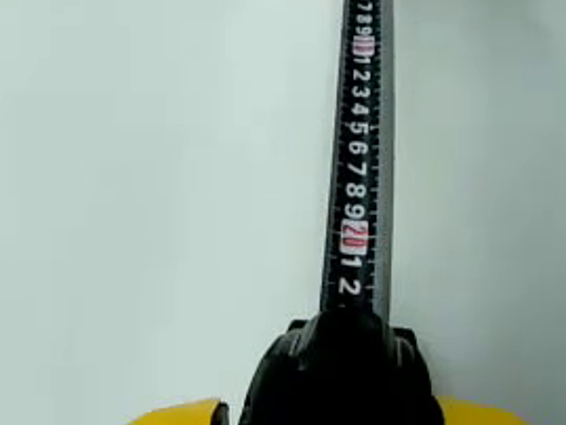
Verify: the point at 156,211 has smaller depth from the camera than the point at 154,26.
yes

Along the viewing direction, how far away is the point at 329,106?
roughly 21.5 centimeters

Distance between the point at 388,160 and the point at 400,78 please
roughly 5.1 centimeters

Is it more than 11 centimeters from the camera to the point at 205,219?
yes

